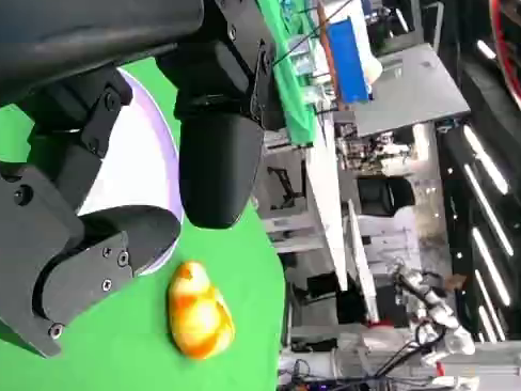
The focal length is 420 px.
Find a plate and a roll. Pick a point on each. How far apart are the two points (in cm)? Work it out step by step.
Plate: pixel (144, 152), depth ~ 45.6 cm
Roll: pixel (199, 313), depth ~ 44.4 cm
Difference in the image plane ~ 18.1 cm
Depth difference = 45.6 - 44.4 = 1.2 cm
Straight-line distance = sqrt(difference in the image plane**2 + depth difference**2) = sqrt(18.1**2 + 1.2**2) = 18.1 cm
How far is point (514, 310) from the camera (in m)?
4.145
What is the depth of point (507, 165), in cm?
446.0
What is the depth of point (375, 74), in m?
1.190
